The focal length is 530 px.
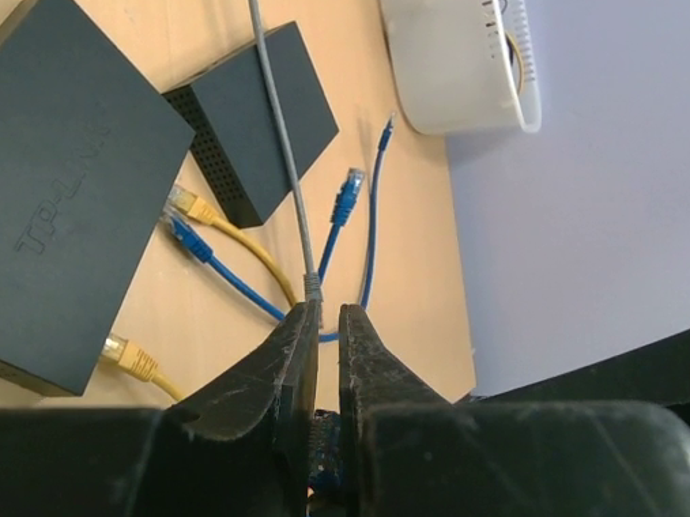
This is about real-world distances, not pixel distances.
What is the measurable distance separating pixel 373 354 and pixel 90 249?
0.598 feet

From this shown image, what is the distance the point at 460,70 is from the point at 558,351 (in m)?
0.456

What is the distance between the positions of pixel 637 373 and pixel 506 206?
28.62 inches

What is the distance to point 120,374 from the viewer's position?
26.8cm

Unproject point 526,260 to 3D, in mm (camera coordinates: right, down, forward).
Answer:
(284, 3, 832)

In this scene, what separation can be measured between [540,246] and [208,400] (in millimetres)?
809

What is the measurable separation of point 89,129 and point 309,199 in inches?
8.95

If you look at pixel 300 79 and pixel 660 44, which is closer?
pixel 300 79

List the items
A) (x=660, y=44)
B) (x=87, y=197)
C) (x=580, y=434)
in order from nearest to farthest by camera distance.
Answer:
(x=580, y=434), (x=87, y=197), (x=660, y=44)

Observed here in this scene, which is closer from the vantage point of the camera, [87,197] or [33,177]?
[33,177]

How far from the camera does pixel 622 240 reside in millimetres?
767

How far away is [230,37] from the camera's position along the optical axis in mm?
382

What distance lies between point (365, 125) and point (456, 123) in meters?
0.156

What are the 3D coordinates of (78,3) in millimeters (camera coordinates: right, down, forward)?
(-138, -132, 272)

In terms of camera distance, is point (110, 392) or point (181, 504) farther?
point (110, 392)

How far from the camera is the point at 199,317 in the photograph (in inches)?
12.71

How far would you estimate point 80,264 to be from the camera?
233mm

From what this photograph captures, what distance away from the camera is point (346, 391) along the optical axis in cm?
8.6

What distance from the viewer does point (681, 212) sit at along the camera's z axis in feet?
2.398

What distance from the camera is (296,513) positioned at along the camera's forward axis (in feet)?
0.294

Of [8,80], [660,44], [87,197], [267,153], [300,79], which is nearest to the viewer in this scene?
[8,80]

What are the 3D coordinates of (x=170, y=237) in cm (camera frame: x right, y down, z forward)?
(-10.2, -1.2, 31.1)

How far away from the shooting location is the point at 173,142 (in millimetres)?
290
